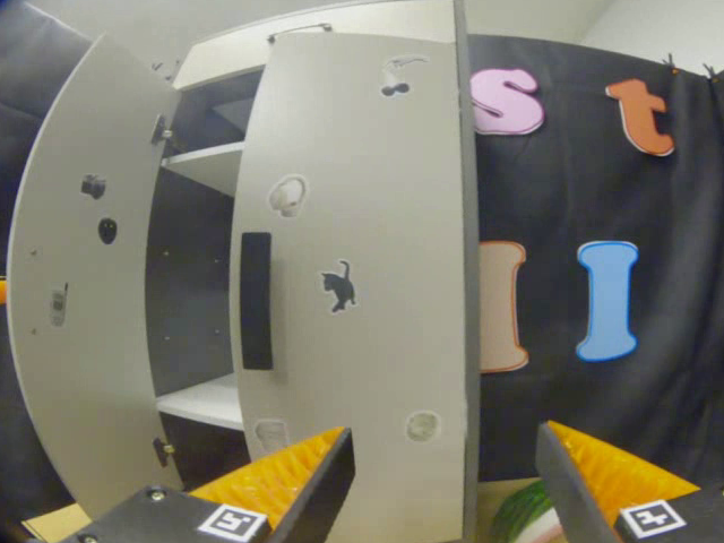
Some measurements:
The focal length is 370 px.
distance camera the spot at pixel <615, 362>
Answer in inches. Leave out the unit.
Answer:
27.3
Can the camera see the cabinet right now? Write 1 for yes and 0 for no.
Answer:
1
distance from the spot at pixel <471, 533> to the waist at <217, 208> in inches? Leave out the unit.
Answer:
Can't see any waist.
